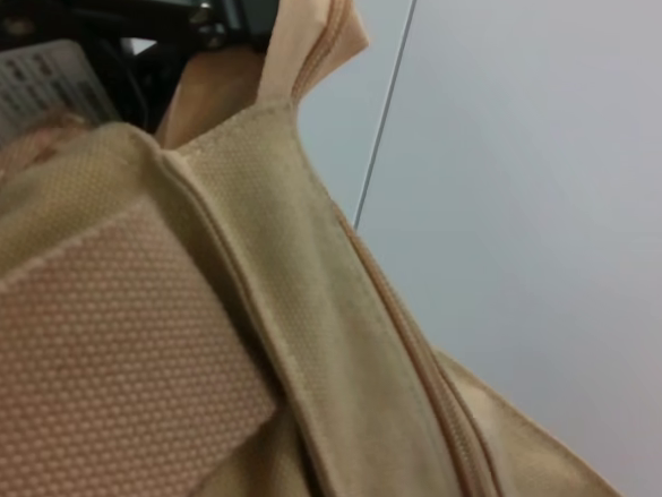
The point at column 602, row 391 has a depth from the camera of 37.9 centimeters.
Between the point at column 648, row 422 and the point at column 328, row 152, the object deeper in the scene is the point at column 328, row 152.
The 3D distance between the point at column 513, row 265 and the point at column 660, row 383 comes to 10.2 centimeters.
